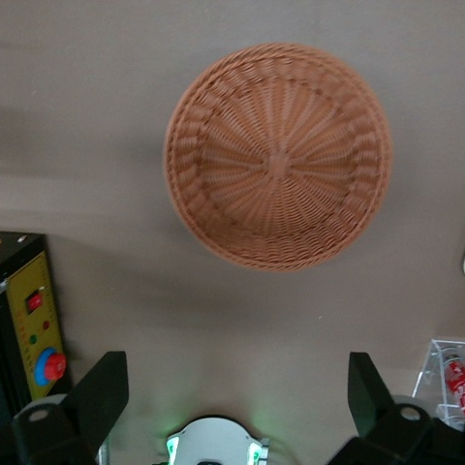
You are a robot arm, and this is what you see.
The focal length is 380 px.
Could a parallel gripper set to 0.6 meters close around the basket? Reply YES or NO.
Answer:
YES.
Where along the depth axis is the basket, counting from the camera?
Answer:
The camera is 0.515 meters from the basket.
